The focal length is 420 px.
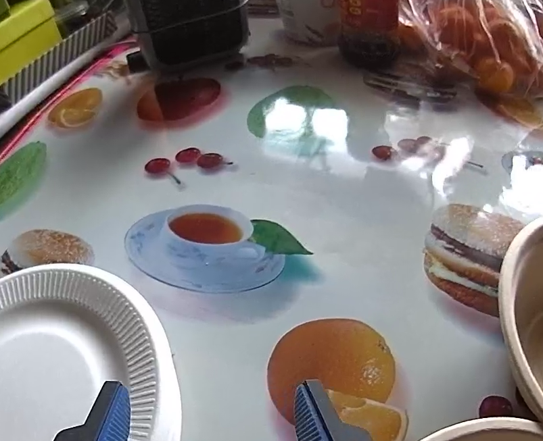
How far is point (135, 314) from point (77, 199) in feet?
0.482

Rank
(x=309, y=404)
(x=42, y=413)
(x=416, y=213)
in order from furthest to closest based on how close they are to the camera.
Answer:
(x=416, y=213)
(x=42, y=413)
(x=309, y=404)

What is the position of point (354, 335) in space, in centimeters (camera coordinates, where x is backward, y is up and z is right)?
(-21.0, -5.9, 4.5)

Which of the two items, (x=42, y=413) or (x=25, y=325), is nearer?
(x=42, y=413)

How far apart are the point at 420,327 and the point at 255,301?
0.304ft

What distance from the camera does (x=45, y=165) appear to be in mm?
341

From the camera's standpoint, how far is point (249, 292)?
233 millimetres

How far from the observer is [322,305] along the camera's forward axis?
0.732 ft

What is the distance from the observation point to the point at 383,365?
0.646 feet

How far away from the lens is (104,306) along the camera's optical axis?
0.690 feet

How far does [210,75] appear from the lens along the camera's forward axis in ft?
1.350

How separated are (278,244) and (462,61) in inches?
10.77

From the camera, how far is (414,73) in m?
0.387

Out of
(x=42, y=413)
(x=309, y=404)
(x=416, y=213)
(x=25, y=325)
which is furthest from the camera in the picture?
(x=416, y=213)

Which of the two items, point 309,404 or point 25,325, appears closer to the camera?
point 309,404

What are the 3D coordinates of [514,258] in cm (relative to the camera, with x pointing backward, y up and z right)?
(-17.4, -1.3, 11.7)

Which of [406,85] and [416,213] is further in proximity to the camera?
[406,85]

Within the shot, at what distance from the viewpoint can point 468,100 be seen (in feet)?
1.160

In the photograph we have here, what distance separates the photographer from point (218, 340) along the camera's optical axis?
21.4 centimetres

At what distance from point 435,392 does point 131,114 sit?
0.344 metres

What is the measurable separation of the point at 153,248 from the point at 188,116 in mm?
149

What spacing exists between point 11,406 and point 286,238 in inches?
7.64

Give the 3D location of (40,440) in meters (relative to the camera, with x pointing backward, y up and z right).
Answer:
(-0.171, -0.114, -0.119)
